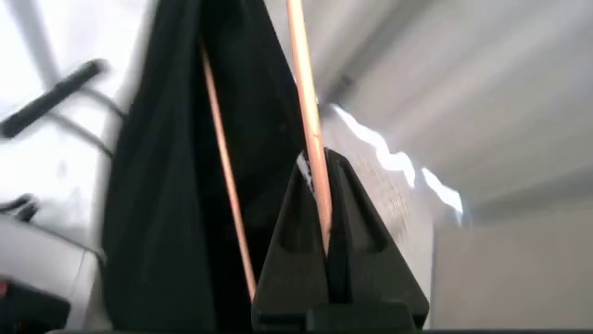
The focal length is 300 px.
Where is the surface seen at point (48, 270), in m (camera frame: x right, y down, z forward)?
(-0.521, 0.219, 0.629)

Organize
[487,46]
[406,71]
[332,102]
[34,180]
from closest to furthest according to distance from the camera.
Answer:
[34,180], [487,46], [406,71], [332,102]

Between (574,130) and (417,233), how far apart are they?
0.760 m

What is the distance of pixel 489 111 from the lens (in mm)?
1188

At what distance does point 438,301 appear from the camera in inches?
53.28

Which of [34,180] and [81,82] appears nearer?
[34,180]

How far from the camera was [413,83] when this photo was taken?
1252 mm

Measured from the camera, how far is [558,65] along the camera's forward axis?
3.226 feet

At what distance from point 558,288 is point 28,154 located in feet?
5.879

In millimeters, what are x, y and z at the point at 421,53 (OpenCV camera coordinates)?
(480, -432, 1142)

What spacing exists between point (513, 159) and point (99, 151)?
1638 mm

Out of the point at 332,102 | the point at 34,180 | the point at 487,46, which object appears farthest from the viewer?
the point at 332,102

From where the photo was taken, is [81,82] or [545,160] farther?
[545,160]

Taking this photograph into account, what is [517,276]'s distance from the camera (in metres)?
1.160

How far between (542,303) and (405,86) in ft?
3.099

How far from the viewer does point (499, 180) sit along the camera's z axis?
56.43 inches

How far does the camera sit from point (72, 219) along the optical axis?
2.913ft

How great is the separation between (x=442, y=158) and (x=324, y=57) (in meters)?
0.736

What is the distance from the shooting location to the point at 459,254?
141.2 cm

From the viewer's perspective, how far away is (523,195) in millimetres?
1432

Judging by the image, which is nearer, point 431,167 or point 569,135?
point 569,135

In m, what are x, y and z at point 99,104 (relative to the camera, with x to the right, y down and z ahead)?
(-0.694, -0.221, 1.060)

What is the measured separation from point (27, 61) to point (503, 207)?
2.113m
